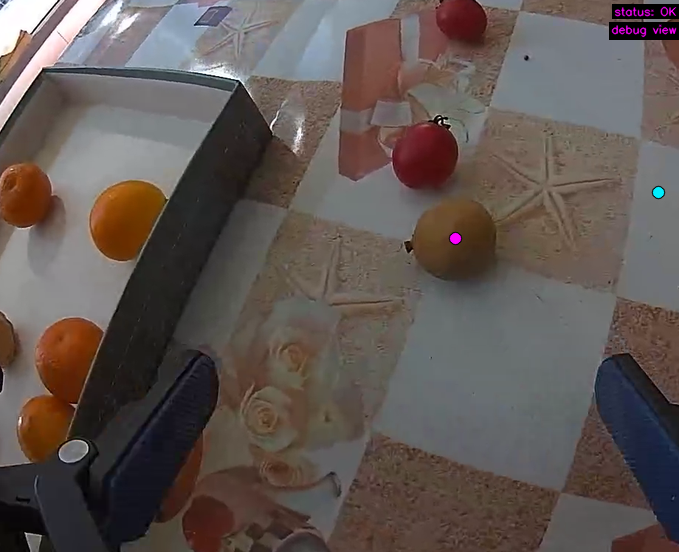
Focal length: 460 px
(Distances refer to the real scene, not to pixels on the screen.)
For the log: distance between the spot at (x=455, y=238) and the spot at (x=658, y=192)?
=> 3.2 inches.
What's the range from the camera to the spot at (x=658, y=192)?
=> 5.2 inches.
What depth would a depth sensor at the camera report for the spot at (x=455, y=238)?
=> 5.2 inches.
